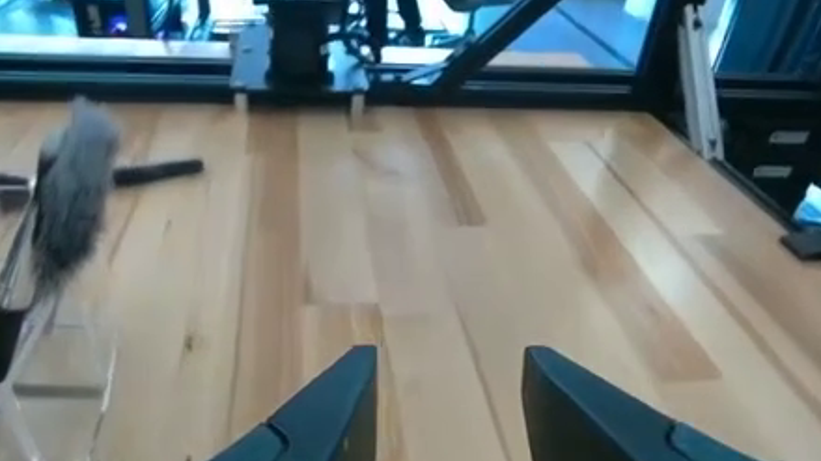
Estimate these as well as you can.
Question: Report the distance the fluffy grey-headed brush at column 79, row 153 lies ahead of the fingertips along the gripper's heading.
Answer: Approx. 102 mm.

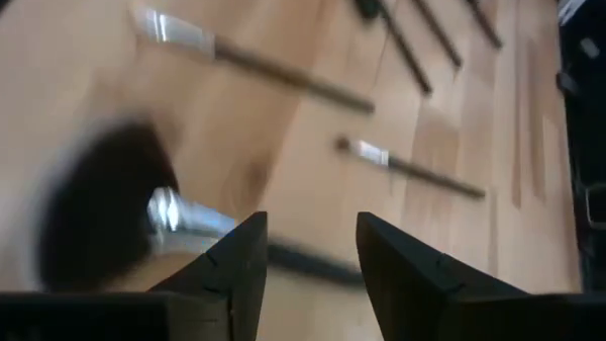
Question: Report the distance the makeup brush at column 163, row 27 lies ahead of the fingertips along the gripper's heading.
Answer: Approx. 61 mm.

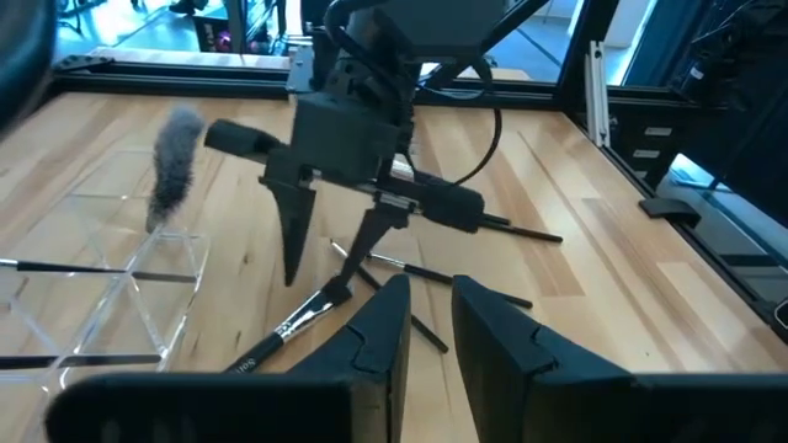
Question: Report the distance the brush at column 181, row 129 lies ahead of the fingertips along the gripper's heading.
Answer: Approx. 125 mm.

